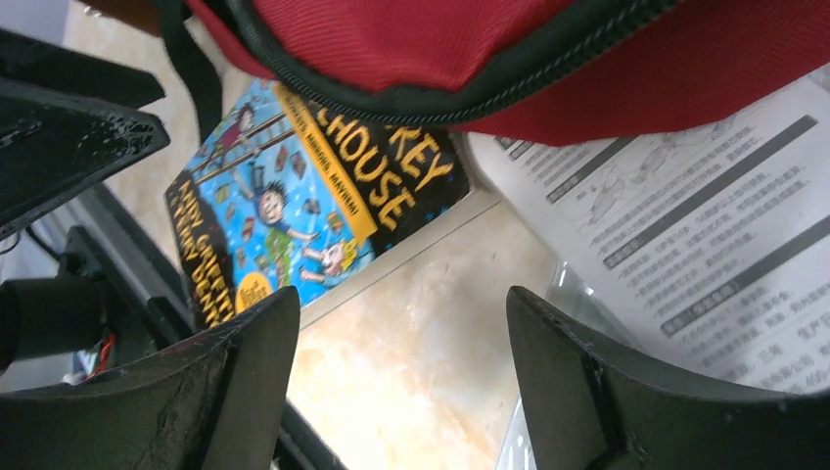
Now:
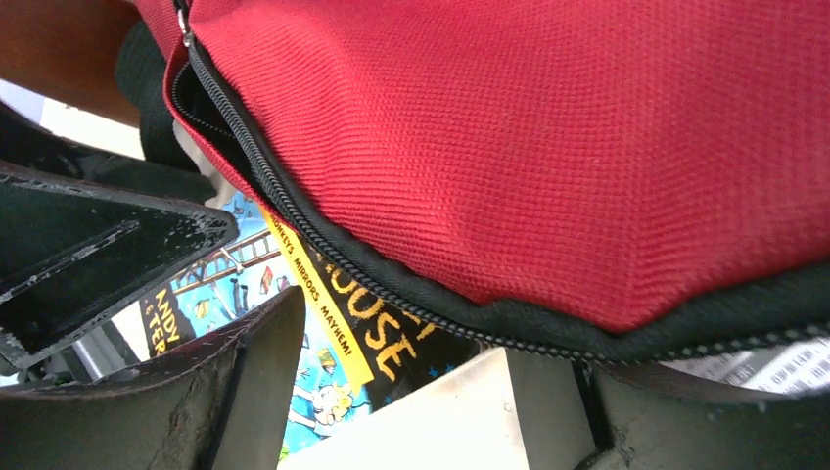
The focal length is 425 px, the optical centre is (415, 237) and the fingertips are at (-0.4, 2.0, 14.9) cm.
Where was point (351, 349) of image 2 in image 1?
[358, 208]
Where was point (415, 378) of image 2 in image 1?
[413, 224]
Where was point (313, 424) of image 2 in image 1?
[323, 277]
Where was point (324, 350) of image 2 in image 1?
[333, 213]
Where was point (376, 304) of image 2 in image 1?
[381, 164]
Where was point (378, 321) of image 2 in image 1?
[382, 180]
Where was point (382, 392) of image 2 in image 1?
[383, 240]
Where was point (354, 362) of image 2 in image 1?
[360, 219]
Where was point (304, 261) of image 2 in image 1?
[317, 136]
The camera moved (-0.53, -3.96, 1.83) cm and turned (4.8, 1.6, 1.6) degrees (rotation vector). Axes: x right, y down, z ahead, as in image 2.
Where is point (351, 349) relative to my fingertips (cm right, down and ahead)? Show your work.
Match in image 1: (358, 208)
Lens distortion: small
With the camera's turn undone = (358, 208) rotated by (-4.8, -1.6, -1.6) degrees = (346, 245)
Disparity in y = 245 − 349 = -104 px
Pixels from centre = 245 − 237 = 8 px
Depth = (focal length × move down − pixels from centre × move ahead) / disparity = (425 × (-3.96) − 8 × 1.83) / (-104) = (-1683 − 14.64) / (-104) = -1697.64 / (-104) = 16.3 cm
Right of the camera = (x − centre x) × depth / focal length = (351 − 415) × 16.3 / 425 = -2.5 cm
Down from the camera = (y − centre y) × depth / focal length = (349 − 237) × 16.3 / 425 = 4.3 cm
Offset = (right, down, depth) − fingertips = (-2.5, 4.3, 16.3) − (-0.4, 2.0, 14.9) = (-2.1, 2.3, 1.4) cm
Between the fingers? no
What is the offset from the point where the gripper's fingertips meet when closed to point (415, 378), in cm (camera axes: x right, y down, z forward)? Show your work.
Match in image 1: (413, 224)
Lens distortion: small
With the camera's turn undone = (413, 224) rotated by (-4.8, -1.6, -1.6) degrees = (401, 260)
Disparity in y = 260 − 378 = -118 px
Pixels from centre = 260 − 237 = 23 px
Depth = (focal length × move down − pixels from centre × move ahead) / disparity = (425 × (-3.96) − 23 × 1.83) / (-118) = (-1683 − 42.09) / (-118) = -1725.09 / (-118) = 14.6 cm
Right of the camera = (x − centre x) × depth / focal length = (415 − 415) × 14.6 / 425 = 0.0 cm
Down from the camera = (y − centre y) × depth / focal length = (378 − 237) × 14.6 / 425 = 4.8 cm
Offset = (right, down, depth) − fingertips = (0.0, 4.8, 14.6) − (-0.4, 2.0, 14.9) = (0.4, 2.8, -0.3) cm
Between the fingers? maybe
